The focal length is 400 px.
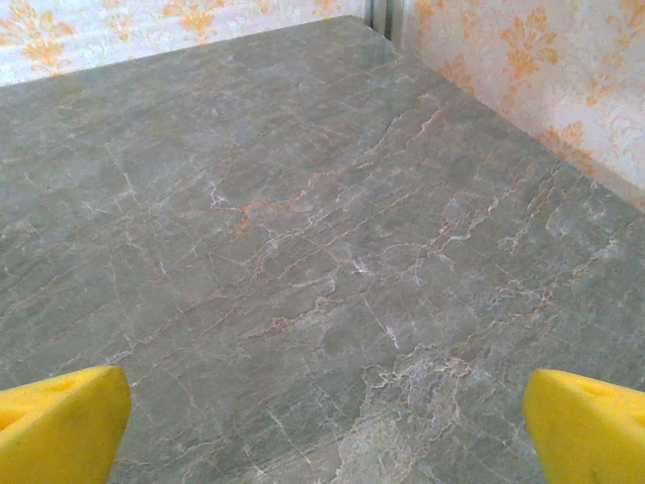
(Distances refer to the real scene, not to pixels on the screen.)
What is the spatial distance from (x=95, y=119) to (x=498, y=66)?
347 mm

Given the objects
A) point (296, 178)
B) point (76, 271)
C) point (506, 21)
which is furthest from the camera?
point (506, 21)

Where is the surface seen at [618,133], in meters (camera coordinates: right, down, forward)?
(0.203, -0.073, 0.272)

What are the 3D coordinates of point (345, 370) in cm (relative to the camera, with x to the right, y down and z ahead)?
(0.8, 5.7, 17.1)

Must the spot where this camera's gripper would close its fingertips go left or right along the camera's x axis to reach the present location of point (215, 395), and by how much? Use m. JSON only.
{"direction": "left", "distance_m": 0.047}

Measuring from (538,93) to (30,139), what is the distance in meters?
0.405

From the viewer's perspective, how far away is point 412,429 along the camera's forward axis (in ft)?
0.506

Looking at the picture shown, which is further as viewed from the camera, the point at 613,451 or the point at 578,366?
the point at 578,366

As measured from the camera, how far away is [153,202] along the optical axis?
248 millimetres

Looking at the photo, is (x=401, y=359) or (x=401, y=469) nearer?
(x=401, y=469)

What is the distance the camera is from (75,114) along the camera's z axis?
322 mm

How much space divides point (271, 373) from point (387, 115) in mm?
218

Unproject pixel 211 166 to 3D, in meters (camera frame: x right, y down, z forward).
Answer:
(-0.079, -0.049, 0.270)

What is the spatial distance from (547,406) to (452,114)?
263mm

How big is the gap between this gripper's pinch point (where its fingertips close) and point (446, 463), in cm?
8.4

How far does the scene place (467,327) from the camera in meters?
0.183

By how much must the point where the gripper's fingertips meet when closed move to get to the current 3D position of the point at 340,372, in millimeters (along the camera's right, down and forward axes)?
(5, 23, 77)

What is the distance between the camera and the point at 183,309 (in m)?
0.194

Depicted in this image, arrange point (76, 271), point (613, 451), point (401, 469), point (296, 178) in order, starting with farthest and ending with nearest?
point (296, 178)
point (76, 271)
point (401, 469)
point (613, 451)

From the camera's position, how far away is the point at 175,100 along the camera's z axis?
1.093 ft

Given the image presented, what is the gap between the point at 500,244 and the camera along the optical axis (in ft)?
0.710

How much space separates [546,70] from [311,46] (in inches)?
8.56

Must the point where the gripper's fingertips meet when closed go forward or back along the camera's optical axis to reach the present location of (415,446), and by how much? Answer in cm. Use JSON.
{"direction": "forward", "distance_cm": 5.7}

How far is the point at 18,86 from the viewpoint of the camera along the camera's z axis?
359mm

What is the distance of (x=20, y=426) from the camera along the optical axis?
0.211 ft

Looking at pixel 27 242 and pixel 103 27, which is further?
pixel 103 27

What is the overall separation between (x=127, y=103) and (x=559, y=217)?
33.8 centimetres
